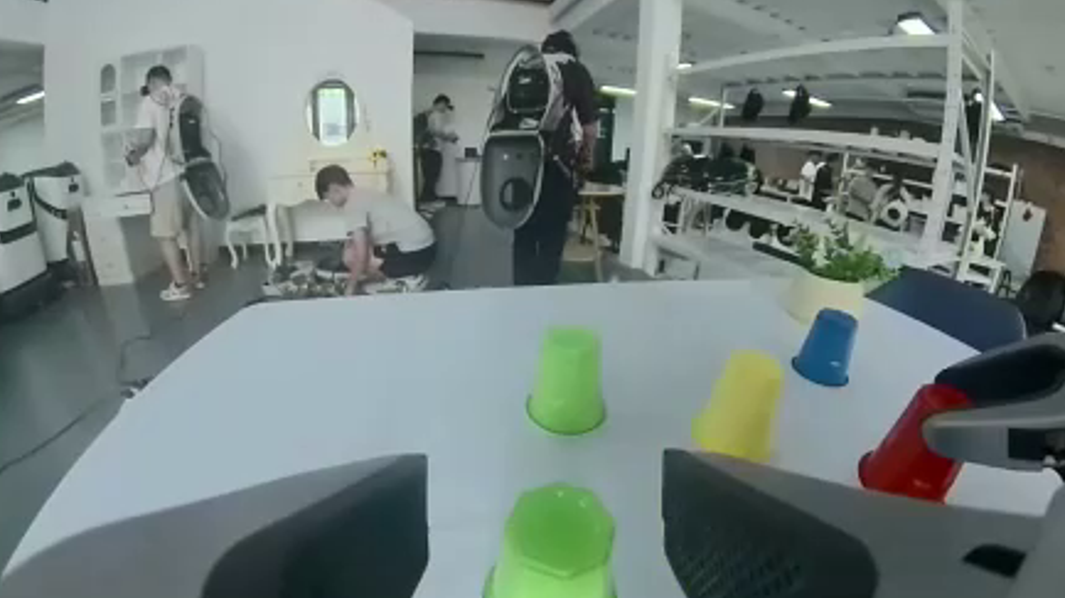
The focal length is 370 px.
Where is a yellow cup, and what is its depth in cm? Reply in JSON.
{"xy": [736, 422], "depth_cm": 26.9}
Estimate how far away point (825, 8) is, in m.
2.768
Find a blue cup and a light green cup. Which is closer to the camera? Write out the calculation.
Blue cup: at (830, 343), depth ~ 36.6 cm
Light green cup: at (566, 392), depth ~ 29.7 cm
Compare the depths: 29.7 < 36.6
Closer to the camera: light green cup
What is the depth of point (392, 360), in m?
0.401
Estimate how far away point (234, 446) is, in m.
0.246
